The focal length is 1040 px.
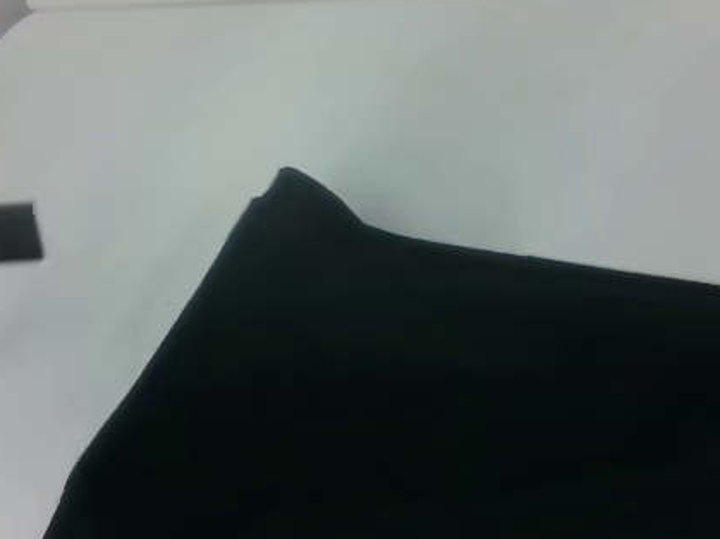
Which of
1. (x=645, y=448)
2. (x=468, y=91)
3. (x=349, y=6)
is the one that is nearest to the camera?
(x=645, y=448)

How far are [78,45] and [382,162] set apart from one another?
1.071ft

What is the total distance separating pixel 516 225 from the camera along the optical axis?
373mm

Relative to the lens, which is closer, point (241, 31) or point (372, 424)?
point (372, 424)

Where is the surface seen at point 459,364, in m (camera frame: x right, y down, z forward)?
(0.032, 0.031, 0.336)

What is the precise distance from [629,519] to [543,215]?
0.126m

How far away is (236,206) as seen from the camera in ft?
1.551

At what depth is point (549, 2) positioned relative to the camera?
0.442 m

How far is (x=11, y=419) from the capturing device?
46.5 centimetres

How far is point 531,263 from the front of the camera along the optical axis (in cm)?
35.2

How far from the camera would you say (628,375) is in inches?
11.95

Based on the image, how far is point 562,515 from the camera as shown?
0.943 feet

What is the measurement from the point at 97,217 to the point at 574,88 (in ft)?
0.844

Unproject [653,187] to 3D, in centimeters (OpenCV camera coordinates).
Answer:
(9.7, -2.7, 35.1)

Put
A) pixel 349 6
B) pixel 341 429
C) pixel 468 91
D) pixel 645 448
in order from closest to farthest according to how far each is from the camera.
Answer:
1. pixel 645 448
2. pixel 341 429
3. pixel 468 91
4. pixel 349 6

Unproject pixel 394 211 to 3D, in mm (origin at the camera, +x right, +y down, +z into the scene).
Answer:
(13, -23, 412)

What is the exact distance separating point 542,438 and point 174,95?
1.110ft

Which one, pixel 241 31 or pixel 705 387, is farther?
pixel 241 31

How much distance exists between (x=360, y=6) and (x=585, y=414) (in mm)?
284

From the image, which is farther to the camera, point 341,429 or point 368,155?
point 368,155

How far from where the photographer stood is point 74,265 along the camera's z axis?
1.699 feet

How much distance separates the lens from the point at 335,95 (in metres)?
0.485

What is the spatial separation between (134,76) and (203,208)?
16.0 centimetres
